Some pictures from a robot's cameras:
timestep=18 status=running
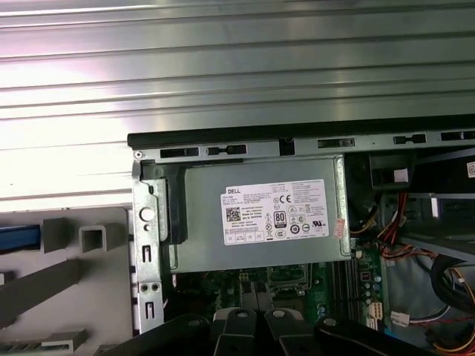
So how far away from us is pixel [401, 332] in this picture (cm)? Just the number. 36.4
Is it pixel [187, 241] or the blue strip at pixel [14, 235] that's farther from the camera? blue strip at pixel [14, 235]
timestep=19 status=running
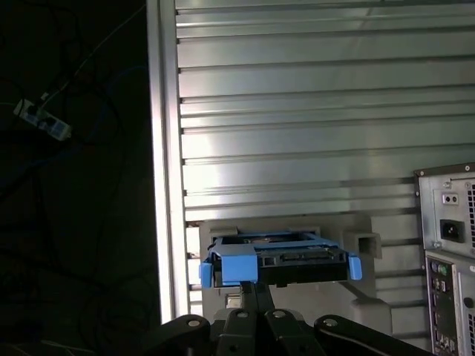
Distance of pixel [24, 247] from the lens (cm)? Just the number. 117.2
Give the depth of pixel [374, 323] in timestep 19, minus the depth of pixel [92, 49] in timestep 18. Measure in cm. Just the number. -15.3
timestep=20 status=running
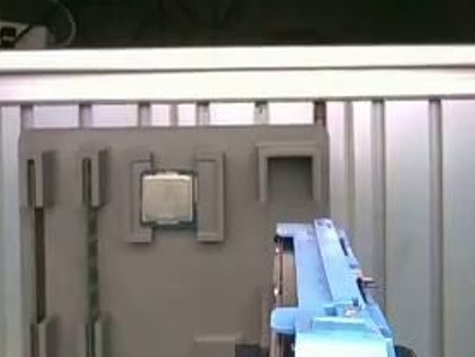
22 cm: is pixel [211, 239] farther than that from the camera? Yes
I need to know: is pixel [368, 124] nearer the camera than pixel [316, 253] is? No
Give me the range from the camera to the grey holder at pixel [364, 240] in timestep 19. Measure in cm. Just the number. 34.9
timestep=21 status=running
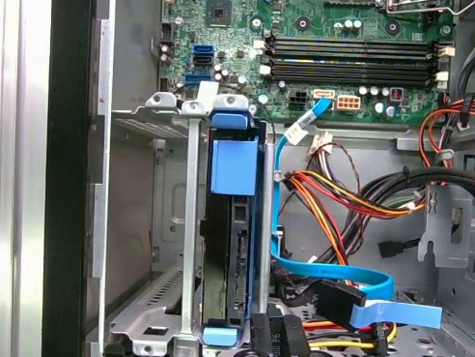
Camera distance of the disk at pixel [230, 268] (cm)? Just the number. 19.3
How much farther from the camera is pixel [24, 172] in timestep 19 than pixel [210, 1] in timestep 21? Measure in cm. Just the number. 85.0
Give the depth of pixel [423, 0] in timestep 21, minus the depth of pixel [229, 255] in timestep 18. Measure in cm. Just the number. 8.7
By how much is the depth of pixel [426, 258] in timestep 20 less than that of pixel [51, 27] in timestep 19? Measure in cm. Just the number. 74.5
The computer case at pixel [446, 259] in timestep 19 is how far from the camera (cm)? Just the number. 32.9
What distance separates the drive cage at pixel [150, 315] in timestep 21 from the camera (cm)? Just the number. 22.3
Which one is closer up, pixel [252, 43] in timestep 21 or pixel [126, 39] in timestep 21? pixel [126, 39] in timestep 21
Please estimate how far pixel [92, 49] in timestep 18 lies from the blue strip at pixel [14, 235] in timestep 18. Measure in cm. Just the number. 24.7
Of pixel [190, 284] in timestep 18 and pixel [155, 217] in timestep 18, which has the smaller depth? pixel [155, 217] in timestep 18
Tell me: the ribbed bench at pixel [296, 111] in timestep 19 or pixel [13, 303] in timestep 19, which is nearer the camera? ribbed bench at pixel [296, 111] in timestep 19
